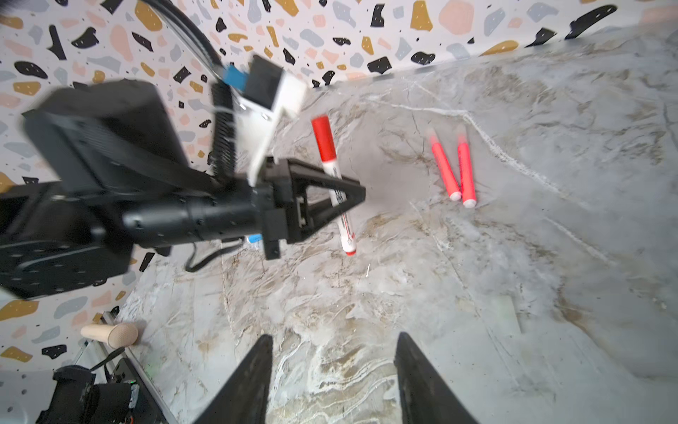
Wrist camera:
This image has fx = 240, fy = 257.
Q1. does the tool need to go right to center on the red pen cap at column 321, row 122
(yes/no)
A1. no

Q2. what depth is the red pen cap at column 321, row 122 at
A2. 0.215 m

